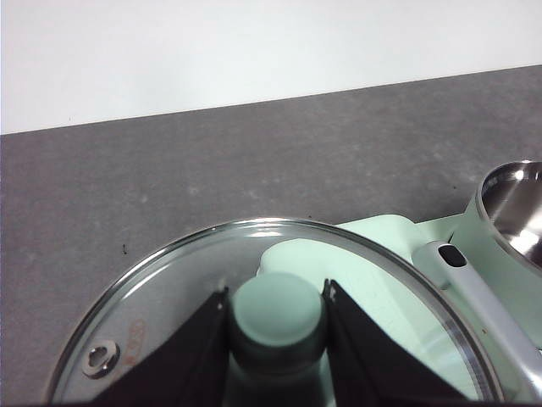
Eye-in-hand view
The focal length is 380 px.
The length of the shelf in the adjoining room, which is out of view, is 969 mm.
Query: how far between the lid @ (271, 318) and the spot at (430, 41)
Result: ~758 mm
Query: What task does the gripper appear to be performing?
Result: Holding or moving cookware.
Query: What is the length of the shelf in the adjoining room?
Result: 969 mm
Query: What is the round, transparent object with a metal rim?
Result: It is a glass lid for a pot or pan.
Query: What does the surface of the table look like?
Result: The table has a dark grey, finely mottled surface.
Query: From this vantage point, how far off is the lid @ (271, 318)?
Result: ~105 mm
